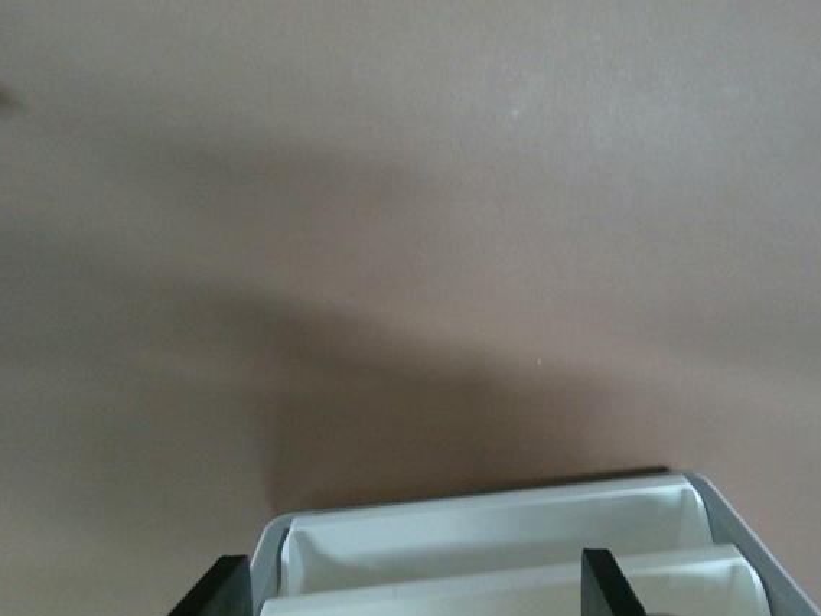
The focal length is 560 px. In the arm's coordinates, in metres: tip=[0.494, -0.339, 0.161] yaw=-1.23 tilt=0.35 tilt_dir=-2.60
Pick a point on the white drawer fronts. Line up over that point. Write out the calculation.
White drawer fronts: pixel (495, 605)
Where the gripper would land: (413, 339)
Gap right in the image ≈ 0.036 m
Gap up in the image ≈ -0.111 m
Image right, in the arm's axes = (cos(yaw), sin(yaw)) = (cos(-1.23), sin(-1.23)) = (0.334, -0.942)
Image up, in the arm's axes = (-sin(yaw), cos(yaw)) = (0.942, 0.334)
Move = gap right × image right + gap up × image up = 0.036 × (0.334, -0.942) + (-0.111) × (0.942, 0.334) = (-0.093, -0.071) m
Goal = tip + move = (0.494, -0.339) + (-0.093, -0.071) = (0.401, -0.410) m
Distance to move = √((-0.093)² + (-0.071)²) = 0.117 m
Lined up to begin with (within 0.02 m)? 0.117 ≥ 0.02, so no
